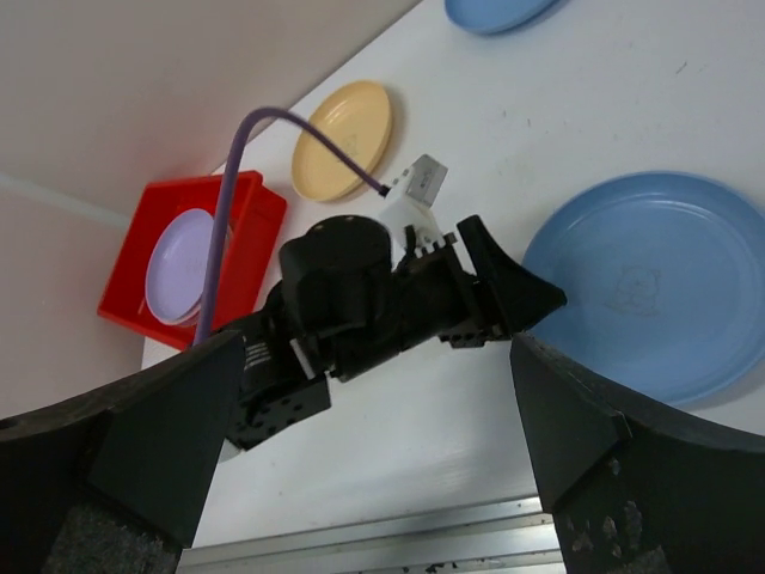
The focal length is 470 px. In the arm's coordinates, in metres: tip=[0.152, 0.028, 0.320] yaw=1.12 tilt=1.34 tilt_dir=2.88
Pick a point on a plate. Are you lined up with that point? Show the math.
Plate: pixel (647, 287)
Where the gripper would land if lowered straight down: (629, 427)
Offset right in the picture: about 0.034 m
Offset up in the picture: about 0.110 m
Picture right, in the arm's axes = (cos(yaw), sin(yaw)) = (cos(1.12), sin(1.12)) = (0.436, 0.900)
Picture up, in the arm's axes = (-sin(yaw), cos(yaw)) = (-0.900, 0.436)
Move = offset right * picture right + offset up * picture up = 0.034 * (0.436, 0.900) + 0.110 * (-0.900, 0.436) = (-0.084, 0.079) m
Goal = tip + move = (0.152, 0.028) + (-0.084, 0.079) = (0.068, 0.107) m
Distance to move = sqrt((-0.084)^2 + 0.079^2) = 0.115 m
Lined up (within 0.02 m)? 0.115 >= 0.02, so no
